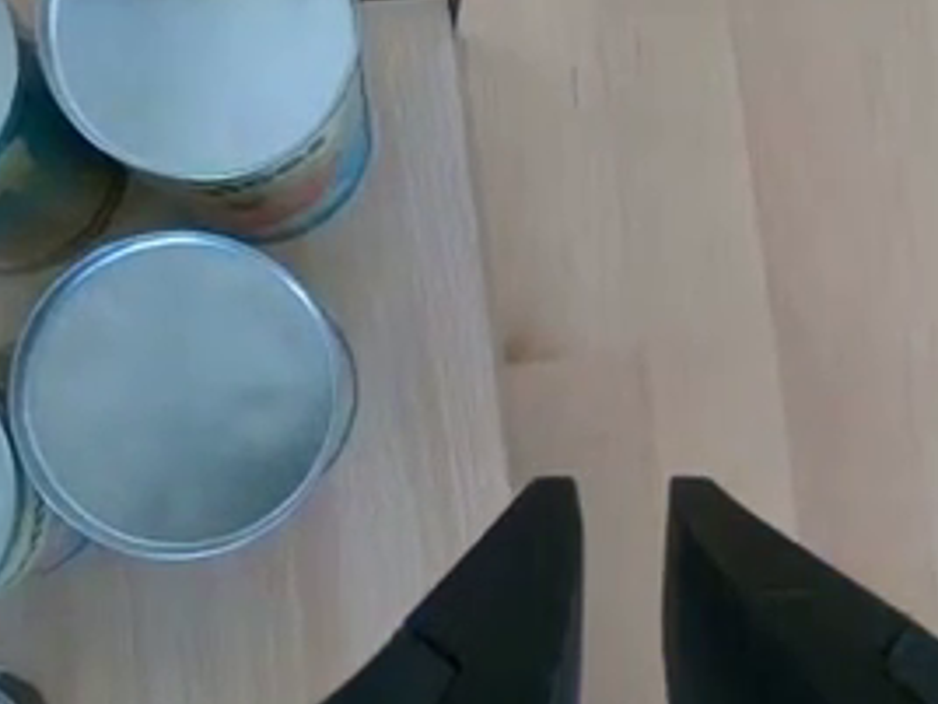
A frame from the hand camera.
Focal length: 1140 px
[INFO] required jaw opening for the grey-topped can at pixel (187, 390): 6.9 centimetres
[INFO] the grey-topped can at pixel (187, 390) depth value: 24.0 centimetres
